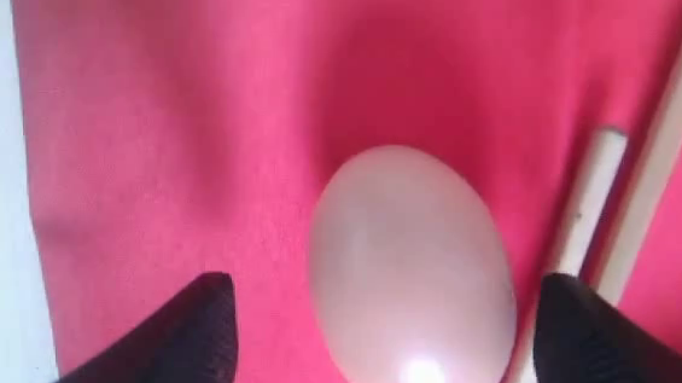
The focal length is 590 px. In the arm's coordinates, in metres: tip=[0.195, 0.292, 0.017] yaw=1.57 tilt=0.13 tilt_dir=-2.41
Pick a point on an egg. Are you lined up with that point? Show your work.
Egg: pixel (409, 283)
Spot straight below the gripper: (390, 317)
Offset right in the image ~ 0.003 m
Offset up in the image ~ 0.011 m
Image right, in the arm's axes = (cos(yaw), sin(yaw)) = (cos(1.57), sin(1.57)) = (0.001, 1.000)
Image up, in the arm's axes = (-sin(yaw), cos(yaw)) = (-1.000, 0.001)
Move = offset right * image right + offset up * image up = 0.003 * (0.001, 1.000) + 0.011 * (-1.000, 0.001) = (-0.011, 0.003) m
New position = tip + move = (0.195, 0.292) + (-0.011, 0.003) = (0.184, 0.295) m
Distance to move = sqrt((-0.011)**2 + 0.003**2) = 0.011 m
Lined up (within 0.02 m)? 0.011 < 0.02, so yes
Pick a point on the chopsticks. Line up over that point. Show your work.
Chopsticks: pixel (677, 125)
Spot straight below the gripper: (390, 317)
Offset right in the image ~ 0.060 m
Offset up in the image ~ 0.036 m
Image right, in the arm's axes = (cos(yaw), sin(yaw)) = (cos(1.57), sin(1.57)) = (0.001, 1.000)
Image up, in the arm's axes = (-sin(yaw), cos(yaw)) = (-1.000, 0.001)
Move = offset right * image right + offset up * image up = 0.060 * (0.001, 1.000) + 0.036 * (-1.000, 0.001) = (-0.036, 0.060) m
New position = tip + move = (0.195, 0.292) + (-0.036, 0.060) = (0.159, 0.352) m
Distance to move = sqrt((-0.036)**2 + 0.060**2) = 0.070 m
Lined up to begin with (within 0.02 m)? 0.070 >= 0.02, so no
